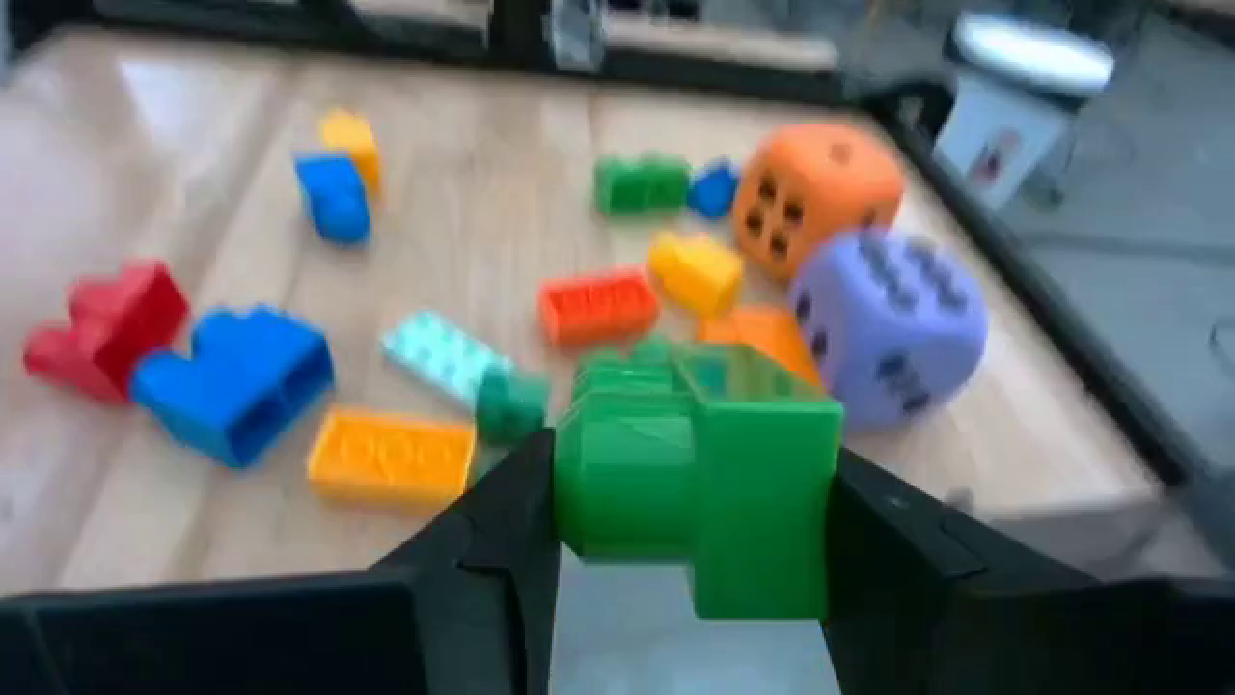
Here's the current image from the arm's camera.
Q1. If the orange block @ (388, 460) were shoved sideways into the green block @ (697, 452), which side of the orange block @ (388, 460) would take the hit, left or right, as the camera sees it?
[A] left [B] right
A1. [B]

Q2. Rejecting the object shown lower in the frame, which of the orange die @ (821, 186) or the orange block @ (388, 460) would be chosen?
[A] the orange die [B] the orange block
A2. [A]

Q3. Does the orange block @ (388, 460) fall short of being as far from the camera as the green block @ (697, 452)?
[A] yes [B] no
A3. [B]

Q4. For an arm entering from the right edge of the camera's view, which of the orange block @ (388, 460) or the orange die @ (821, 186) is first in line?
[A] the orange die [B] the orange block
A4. [A]

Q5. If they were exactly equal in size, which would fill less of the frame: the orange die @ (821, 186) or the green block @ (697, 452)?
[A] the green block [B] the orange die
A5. [B]

